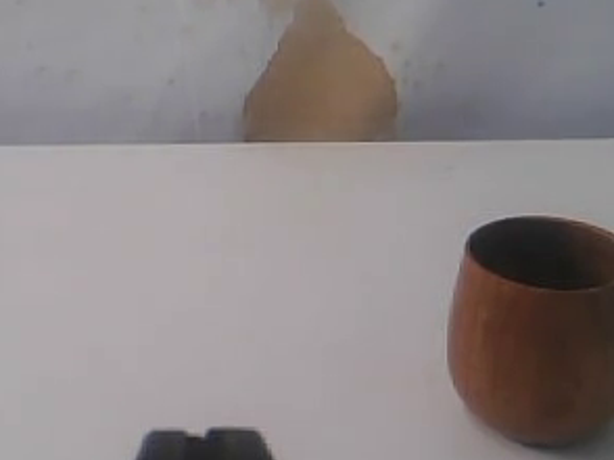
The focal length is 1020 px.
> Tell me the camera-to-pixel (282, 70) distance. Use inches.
roughly 27.4 inches
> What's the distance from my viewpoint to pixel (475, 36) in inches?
roughly 27.2 inches
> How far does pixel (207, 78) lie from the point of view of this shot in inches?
roughly 27.6 inches
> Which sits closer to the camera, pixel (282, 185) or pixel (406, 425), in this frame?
pixel (406, 425)
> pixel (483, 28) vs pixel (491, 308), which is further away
pixel (483, 28)
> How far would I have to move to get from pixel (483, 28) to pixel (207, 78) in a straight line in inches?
roughly 7.2 inches
